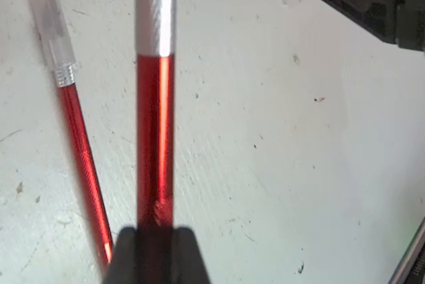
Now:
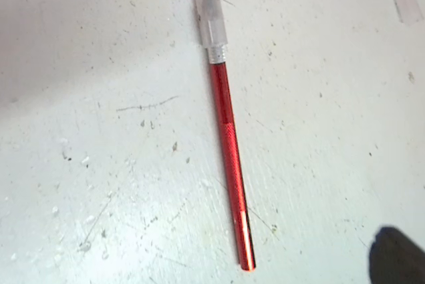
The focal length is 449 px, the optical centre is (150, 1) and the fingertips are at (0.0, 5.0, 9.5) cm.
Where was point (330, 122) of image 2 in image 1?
[208, 122]
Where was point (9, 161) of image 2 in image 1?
out of view
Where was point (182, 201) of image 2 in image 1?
[33, 247]
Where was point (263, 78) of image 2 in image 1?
[128, 90]
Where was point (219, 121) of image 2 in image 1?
[73, 149]
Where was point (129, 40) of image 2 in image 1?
out of view
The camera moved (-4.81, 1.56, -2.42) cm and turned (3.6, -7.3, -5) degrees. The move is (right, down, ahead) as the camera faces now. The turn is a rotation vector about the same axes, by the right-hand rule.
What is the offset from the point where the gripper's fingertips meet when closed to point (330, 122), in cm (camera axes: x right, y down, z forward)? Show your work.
In image 1: (208, 122)
Lens distortion: small
Without the rotation = (208, 122) rotated by (-3.6, 7.3, 5) degrees = (257, 164)
Shift in x = 257 − 330 = -73 px
Pixels from centre = 257 − 150 = 107 px
Depth = (focal length × move right − pixels from centre × move ahead) / shift = (449 × (-4.81) − 107 × (-2.42)) / (-73) = (-2159.69 − (-258.94)) / (-73) = -1900.75 / (-73) = 26.0 cm
Right of the camera ≈ 10.4 cm
Down from the camera ≈ 6.5 cm
Offset = (right, down, depth) − fingertips = (10.4, 6.5, 26.0) − (0.0, 5.0, 9.5) = (10.4, 1.5, 16.5) cm
Is that point where the fingertips would close? no
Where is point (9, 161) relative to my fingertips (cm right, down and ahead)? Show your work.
In image 1: out of view, so can't triangulate
Depth by eye ≈ 17.2 cm
Right of the camera ≈ -5.4 cm
Down from the camera ≈ 5.7 cm
Offset = (right, down, depth) − fingertips = (-5.4, 5.7, 17.2) − (0.0, 5.0, 9.5) = (-5.4, 0.7, 7.7) cm
Is that point where the fingertips would close? no
